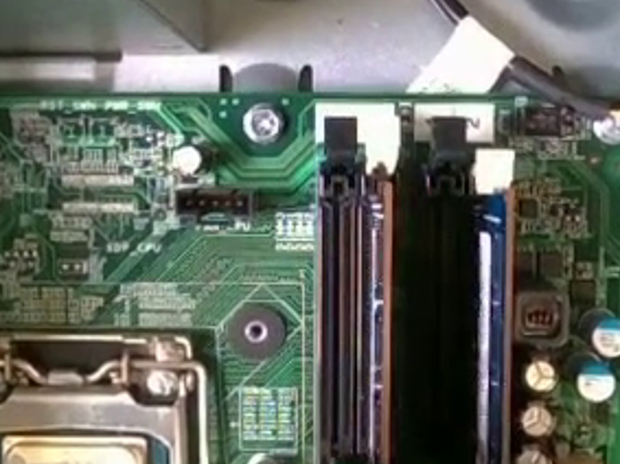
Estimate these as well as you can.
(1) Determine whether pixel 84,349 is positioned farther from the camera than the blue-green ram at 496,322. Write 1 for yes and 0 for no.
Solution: 1
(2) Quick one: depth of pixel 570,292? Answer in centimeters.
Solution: 18.1 centimeters
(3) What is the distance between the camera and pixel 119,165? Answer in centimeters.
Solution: 17.9 centimeters
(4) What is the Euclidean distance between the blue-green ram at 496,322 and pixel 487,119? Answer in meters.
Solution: 0.045 meters
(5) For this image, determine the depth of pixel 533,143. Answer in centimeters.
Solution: 17.9 centimeters
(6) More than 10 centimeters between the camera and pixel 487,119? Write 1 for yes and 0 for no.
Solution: 1
